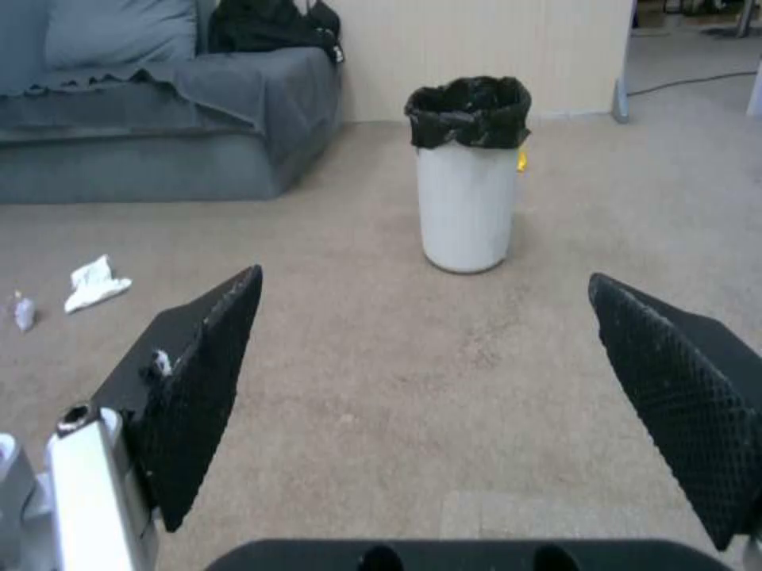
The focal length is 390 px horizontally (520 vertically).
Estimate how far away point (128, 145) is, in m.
1.26
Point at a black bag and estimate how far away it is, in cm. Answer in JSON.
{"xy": [440, 121], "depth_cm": 70.8}
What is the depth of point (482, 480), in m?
0.47
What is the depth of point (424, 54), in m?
1.72
